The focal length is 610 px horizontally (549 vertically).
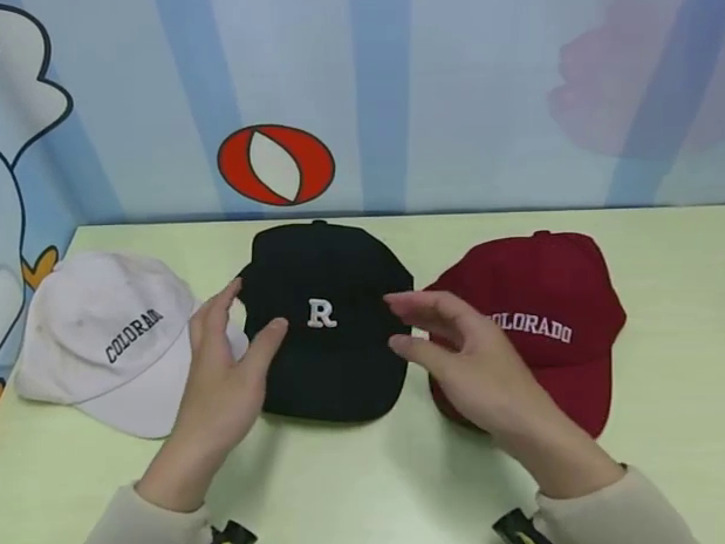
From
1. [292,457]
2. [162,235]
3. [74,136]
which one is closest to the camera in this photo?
[292,457]

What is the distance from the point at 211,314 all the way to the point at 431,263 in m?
0.376

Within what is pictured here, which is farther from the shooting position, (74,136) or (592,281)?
(74,136)

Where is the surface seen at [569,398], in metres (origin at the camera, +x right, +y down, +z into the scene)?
(0.181, 0.122, 0.579)

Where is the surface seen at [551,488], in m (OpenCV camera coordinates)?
(0.120, 0.154, 0.428)

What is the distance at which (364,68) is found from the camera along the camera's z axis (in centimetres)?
60.1

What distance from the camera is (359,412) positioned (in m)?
0.596

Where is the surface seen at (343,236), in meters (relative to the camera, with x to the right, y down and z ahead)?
(-0.021, -0.041, 0.634)

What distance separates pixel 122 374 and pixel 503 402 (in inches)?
14.91

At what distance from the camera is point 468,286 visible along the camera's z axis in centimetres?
62.5

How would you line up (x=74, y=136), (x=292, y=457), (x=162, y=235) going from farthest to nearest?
(x=162, y=235) → (x=74, y=136) → (x=292, y=457)

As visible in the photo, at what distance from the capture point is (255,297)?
2.099ft

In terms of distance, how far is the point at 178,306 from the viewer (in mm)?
642

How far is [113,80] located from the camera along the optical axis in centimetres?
60.6

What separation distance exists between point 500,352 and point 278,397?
242mm

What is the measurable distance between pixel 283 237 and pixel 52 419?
1.006ft

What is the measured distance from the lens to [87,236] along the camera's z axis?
29.89 inches

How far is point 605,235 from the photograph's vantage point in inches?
28.45

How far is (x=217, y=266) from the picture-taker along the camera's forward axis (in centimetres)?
73.1

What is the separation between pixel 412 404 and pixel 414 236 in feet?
1.030

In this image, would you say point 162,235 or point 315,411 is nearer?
point 315,411

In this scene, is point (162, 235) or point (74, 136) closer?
point (74, 136)

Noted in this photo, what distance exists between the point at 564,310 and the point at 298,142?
0.340m
